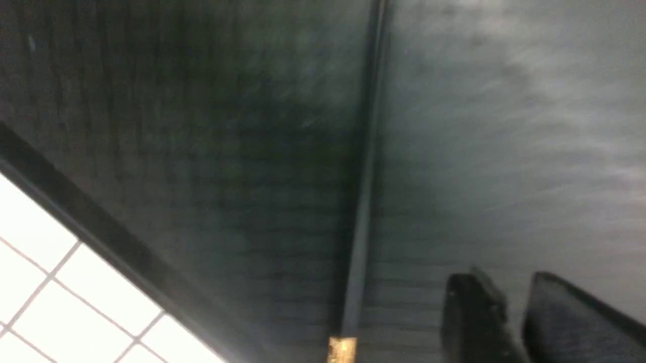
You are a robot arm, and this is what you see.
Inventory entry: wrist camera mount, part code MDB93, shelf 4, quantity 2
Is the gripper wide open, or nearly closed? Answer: Nearly closed
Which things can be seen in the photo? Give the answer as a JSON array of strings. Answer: ["thin dark stick with a yellowish end", "dark surface with a faint grid texture", "white tiles", "dark gripper fingers"]
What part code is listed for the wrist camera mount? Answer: The part code listed for the wrist camera mount is MDB93.
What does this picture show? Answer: A thin dark stick with a yellowish end lies on a dark, faintly gridded surface, with white tiles at the lower left and dark gripper fingers at the lower right.
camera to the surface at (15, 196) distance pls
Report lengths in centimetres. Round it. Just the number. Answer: 21
